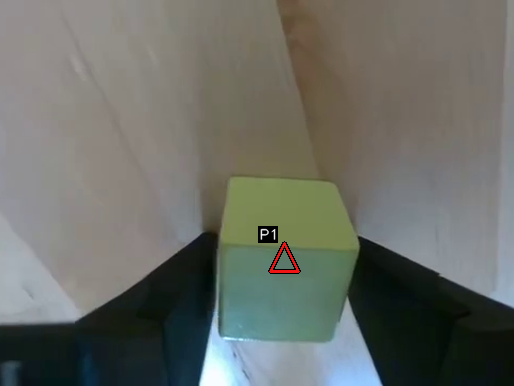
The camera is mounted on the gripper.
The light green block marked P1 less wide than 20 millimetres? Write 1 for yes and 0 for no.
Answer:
0
